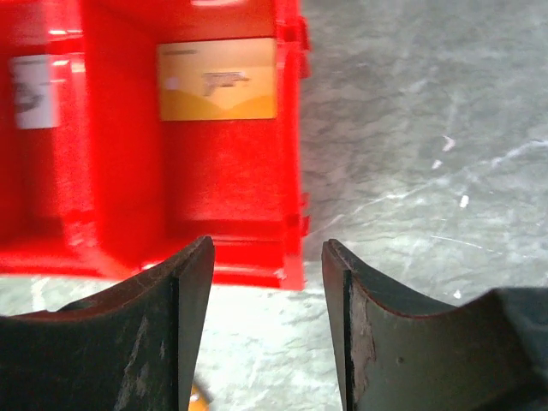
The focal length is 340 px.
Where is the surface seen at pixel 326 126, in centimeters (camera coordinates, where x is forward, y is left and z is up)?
(23.5, -3.2, 5.4)

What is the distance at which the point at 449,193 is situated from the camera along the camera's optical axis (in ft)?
0.756

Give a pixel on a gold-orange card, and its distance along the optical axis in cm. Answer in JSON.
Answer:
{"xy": [218, 80], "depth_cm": 23.8}

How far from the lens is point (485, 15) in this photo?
21.3 centimetres

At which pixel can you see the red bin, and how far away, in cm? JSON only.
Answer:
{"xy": [231, 181], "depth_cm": 25.0}

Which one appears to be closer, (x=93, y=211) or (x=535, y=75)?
(x=93, y=211)

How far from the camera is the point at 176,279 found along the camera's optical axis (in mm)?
98

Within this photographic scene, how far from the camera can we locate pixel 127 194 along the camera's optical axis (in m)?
0.210

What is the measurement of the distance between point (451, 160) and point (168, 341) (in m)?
0.211

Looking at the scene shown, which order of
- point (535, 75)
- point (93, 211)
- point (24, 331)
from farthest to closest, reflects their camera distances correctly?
point (535, 75) → point (93, 211) → point (24, 331)

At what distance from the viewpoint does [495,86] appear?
0.714 feet

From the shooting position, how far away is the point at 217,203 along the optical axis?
9.99 inches

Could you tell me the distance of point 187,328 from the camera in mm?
107

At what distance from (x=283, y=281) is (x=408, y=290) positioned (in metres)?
0.129

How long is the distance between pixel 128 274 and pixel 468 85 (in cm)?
25.4

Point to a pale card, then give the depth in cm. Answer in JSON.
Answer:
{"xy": [30, 91], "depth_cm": 25.8}

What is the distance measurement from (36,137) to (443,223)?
31.5cm

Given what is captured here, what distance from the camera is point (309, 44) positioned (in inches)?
9.01

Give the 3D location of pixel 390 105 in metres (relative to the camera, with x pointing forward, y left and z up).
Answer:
(0.228, -0.075, 0.066)

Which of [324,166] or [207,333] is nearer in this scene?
[324,166]
